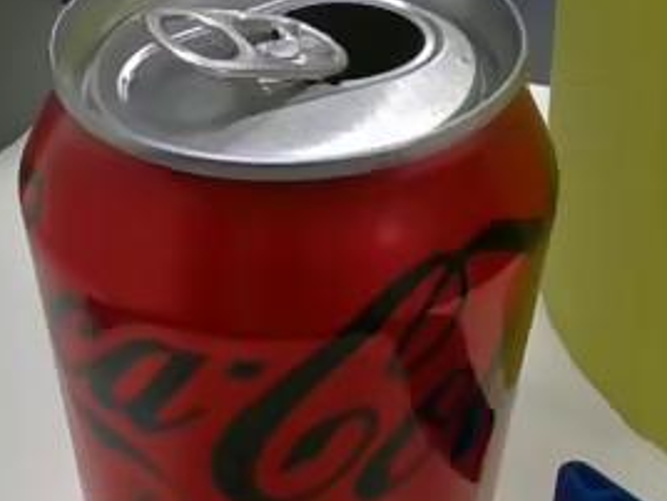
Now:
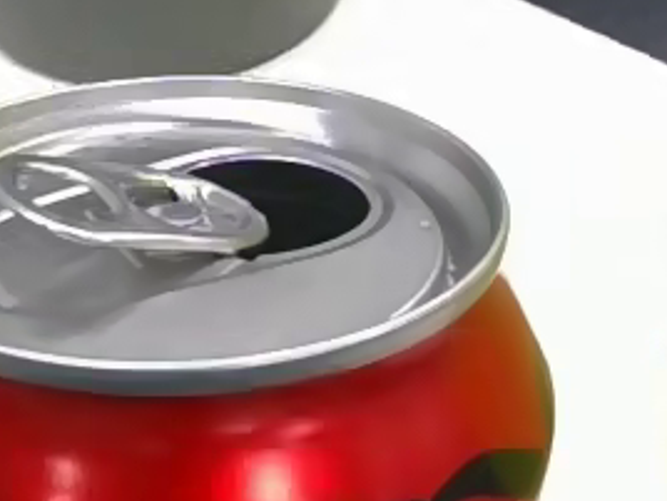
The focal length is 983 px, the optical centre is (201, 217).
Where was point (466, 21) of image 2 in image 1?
hidden
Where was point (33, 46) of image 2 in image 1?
out of view
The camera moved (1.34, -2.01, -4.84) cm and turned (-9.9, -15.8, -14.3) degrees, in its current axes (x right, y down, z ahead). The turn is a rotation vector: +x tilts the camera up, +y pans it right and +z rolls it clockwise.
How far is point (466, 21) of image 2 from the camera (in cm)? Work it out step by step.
In image 1: hidden, so can't triangulate
Estimated depth ≈ 37.6 cm
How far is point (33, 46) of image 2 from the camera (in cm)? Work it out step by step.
In image 1: out of view, so can't triangulate
Estimated depth ≈ 36.2 cm
